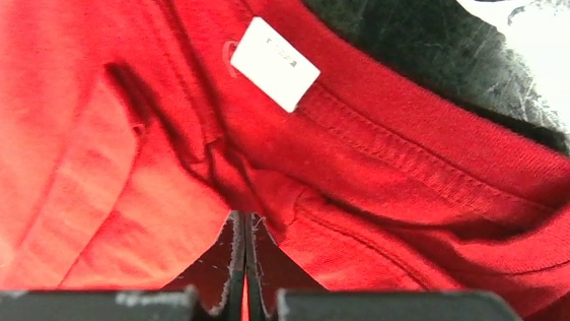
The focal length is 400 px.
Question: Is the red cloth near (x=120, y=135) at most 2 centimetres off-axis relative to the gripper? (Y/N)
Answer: N.

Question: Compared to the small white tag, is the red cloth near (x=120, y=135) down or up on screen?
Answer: Down.

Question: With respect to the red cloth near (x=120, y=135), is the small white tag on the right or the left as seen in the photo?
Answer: Right.

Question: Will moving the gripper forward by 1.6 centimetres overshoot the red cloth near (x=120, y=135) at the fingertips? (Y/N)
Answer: N.

